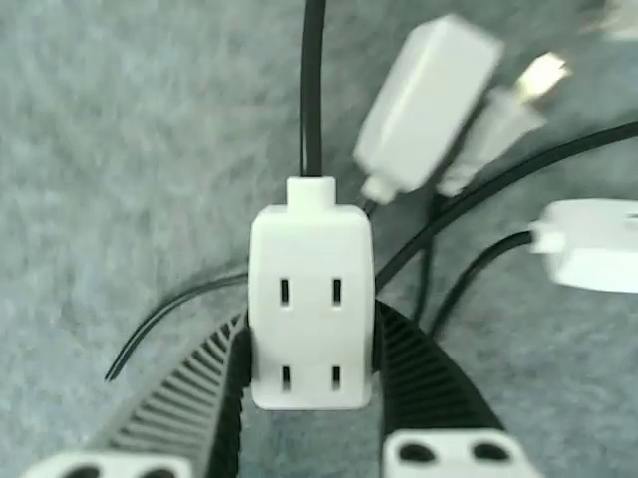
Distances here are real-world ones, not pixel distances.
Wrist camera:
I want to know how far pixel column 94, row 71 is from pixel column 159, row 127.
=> 2.4 centimetres
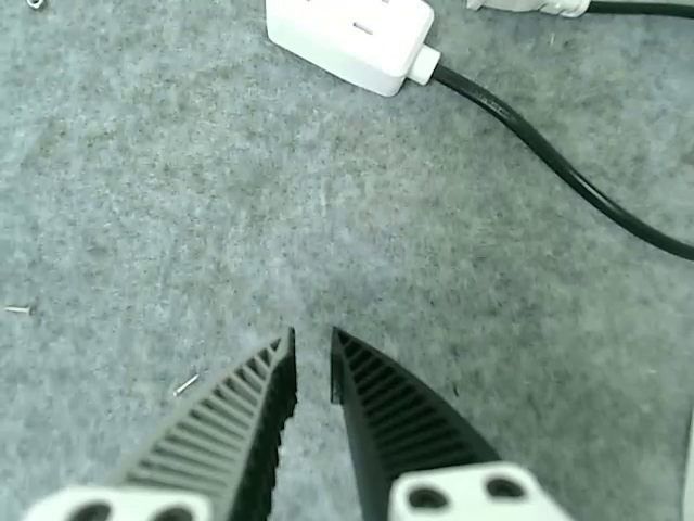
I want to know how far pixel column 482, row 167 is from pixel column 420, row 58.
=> 3.6 centimetres
